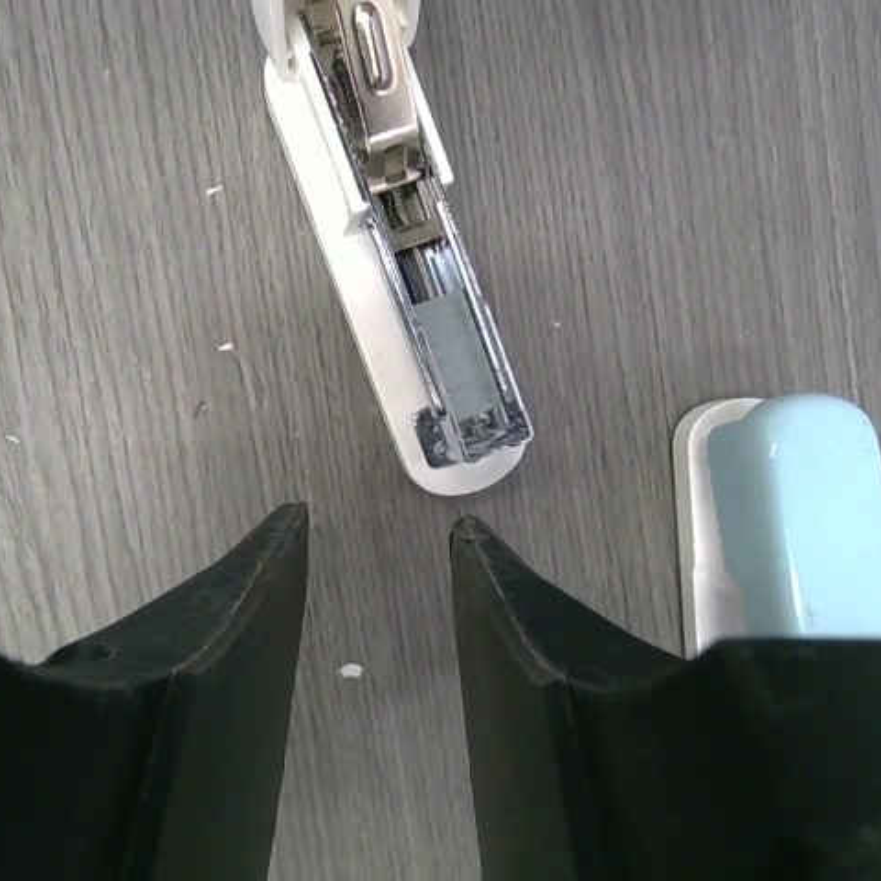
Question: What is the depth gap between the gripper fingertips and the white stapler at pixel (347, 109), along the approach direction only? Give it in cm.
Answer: The white stapler at pixel (347, 109): 4.9 centimeters.

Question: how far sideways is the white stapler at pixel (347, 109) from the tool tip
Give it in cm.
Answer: About 0.5 centimeters left, I think.

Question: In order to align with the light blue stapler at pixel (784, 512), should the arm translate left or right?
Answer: Hmm, right.

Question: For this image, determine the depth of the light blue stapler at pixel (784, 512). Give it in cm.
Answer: It's 14.2 centimeters away.

